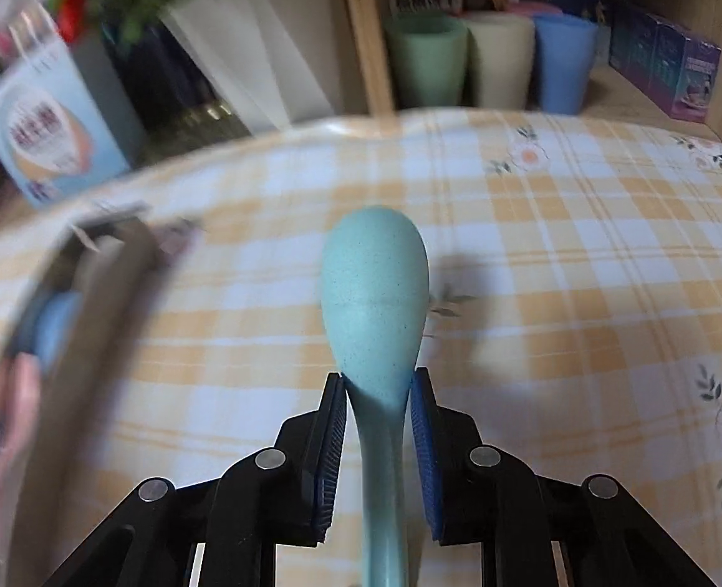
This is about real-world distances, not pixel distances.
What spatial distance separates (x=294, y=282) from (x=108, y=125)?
1.344 ft

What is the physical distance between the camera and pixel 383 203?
0.248 metres

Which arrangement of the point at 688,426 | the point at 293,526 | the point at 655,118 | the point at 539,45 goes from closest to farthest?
the point at 293,526
the point at 688,426
the point at 539,45
the point at 655,118

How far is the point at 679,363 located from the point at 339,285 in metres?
0.166

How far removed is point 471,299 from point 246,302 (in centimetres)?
12.3

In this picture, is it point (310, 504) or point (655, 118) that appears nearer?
point (310, 504)

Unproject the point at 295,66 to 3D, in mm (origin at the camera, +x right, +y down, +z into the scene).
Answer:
(-56, -186, 275)

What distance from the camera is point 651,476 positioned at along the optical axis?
11.1cm

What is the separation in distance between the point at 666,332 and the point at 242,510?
19.8cm

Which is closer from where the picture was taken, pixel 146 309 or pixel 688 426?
pixel 688 426

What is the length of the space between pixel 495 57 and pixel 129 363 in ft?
1.222

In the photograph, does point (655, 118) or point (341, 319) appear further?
point (655, 118)

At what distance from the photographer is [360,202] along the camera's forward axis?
252 millimetres

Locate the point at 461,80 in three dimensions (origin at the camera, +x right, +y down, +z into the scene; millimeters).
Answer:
(89, -192, 301)

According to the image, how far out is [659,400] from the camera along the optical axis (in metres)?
0.130

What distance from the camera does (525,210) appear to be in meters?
0.221

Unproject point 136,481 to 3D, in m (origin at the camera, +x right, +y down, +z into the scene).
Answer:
(-0.114, 0.094, 0.154)

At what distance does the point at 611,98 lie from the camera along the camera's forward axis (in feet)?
1.174

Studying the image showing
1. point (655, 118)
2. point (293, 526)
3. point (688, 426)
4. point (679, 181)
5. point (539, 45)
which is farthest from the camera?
point (655, 118)

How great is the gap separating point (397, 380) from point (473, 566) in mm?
79

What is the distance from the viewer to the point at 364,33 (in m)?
0.237

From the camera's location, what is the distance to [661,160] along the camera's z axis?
23.7 centimetres

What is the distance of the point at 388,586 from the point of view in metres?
0.093
